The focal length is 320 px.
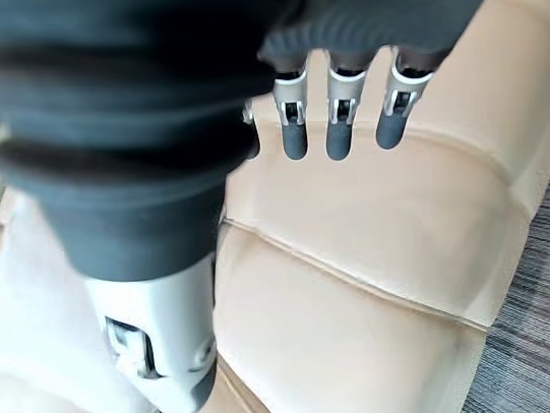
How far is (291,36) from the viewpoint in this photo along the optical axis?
7.3 cm

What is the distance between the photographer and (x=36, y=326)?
550 mm

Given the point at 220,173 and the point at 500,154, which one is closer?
the point at 220,173

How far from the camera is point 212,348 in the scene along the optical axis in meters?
0.088

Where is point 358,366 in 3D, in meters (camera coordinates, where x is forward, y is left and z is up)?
(0.343, -0.091, -0.174)

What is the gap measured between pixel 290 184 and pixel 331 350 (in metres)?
0.240

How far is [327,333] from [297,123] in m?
0.281

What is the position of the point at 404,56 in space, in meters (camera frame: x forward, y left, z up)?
(0.105, -0.041, 0.048)

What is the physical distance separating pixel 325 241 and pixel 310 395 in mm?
180

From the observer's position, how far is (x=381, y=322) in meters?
0.345

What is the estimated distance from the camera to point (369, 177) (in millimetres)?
395

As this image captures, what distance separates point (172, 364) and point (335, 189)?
14.46 inches

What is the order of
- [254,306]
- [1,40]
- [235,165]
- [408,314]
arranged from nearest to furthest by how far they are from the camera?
[1,40]
[235,165]
[408,314]
[254,306]

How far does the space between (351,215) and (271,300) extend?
0.536 feet

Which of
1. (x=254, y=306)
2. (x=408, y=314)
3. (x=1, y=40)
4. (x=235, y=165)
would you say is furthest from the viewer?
(x=254, y=306)

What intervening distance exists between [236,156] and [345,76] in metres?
0.081

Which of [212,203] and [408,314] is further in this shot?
[408,314]

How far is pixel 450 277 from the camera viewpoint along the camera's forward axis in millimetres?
347

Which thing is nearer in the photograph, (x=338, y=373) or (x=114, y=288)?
(x=114, y=288)

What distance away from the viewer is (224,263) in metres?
0.548

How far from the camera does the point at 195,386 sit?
90 mm

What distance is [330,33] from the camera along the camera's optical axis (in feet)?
0.251

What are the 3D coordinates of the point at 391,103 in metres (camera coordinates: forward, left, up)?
(0.146, -0.053, 0.046)
